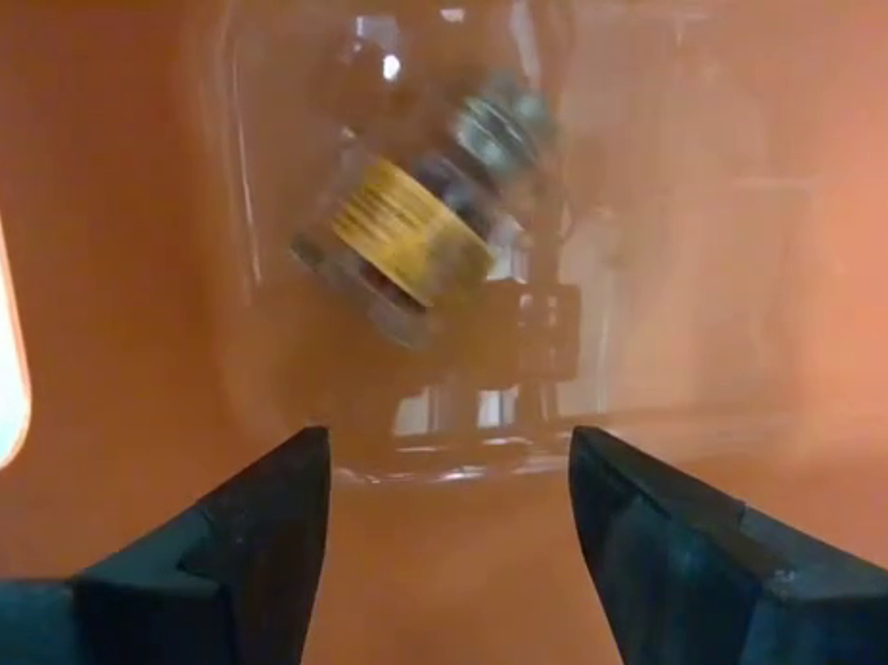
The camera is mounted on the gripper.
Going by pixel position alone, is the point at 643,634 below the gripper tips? Yes.
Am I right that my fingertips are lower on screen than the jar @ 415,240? Yes.
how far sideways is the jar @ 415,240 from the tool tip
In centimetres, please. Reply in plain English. About 0.6 centimeters to the left, I think.
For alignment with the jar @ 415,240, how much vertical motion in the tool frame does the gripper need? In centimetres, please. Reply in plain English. 2.9 centimeters up relative to the gripper axis.
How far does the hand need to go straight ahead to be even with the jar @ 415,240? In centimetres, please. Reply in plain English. The jar @ 415,240: 5.6 centimeters.
